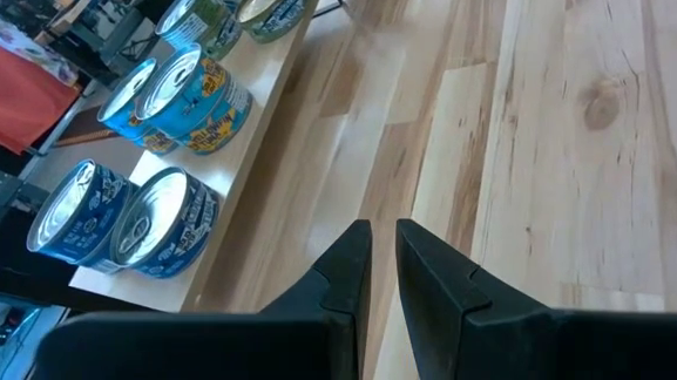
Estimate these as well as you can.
(1) To get closer to the silver lid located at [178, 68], which way should the gripper slide sideways in the camera's view, left or right?
Solution: Left.
(2) Is the silver lid in the direction the gripper goes when it moves left in the camera image?
Solution: Yes.
